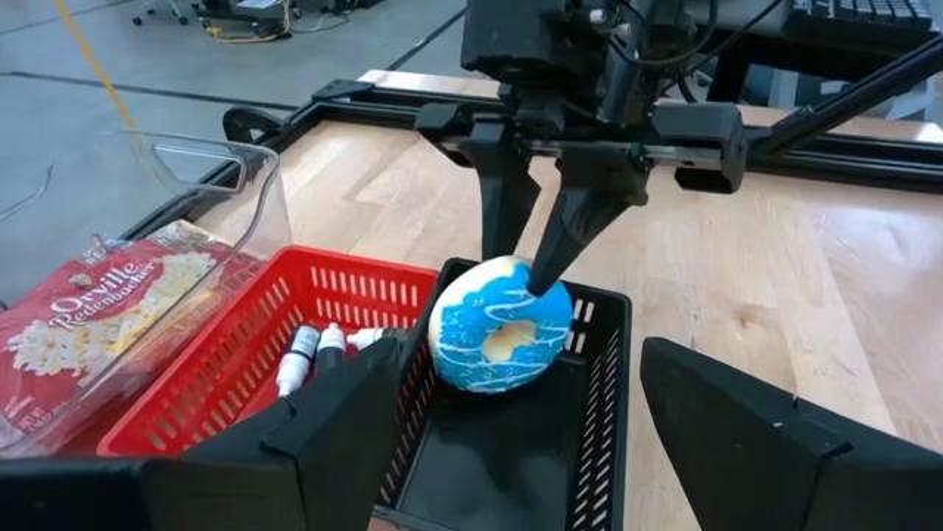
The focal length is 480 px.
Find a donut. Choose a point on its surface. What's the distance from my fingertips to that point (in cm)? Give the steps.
Where the fingertips would meet: at (519, 353), depth ≈ 11.0 cm
Donut: at (498, 329), depth ≈ 25.3 cm
Forward = object depth - fingertip depth = 25.3 - 11.0 = 14.3 cm
Right of the fingertips ≈ 0.2 cm
Down from the fingertips ≈ 1.2 cm
Straight-line distance = √(forward² + right² + down²) = √(14.3² + 0.2² + 1.2²) = 14.4 cm
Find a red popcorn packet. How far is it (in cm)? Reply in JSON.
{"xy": [96, 331], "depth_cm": 26.2}
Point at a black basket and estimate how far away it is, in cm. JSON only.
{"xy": [509, 462], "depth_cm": 25.3}
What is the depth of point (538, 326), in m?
0.255
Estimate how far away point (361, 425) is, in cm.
8.0
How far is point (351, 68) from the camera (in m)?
3.199
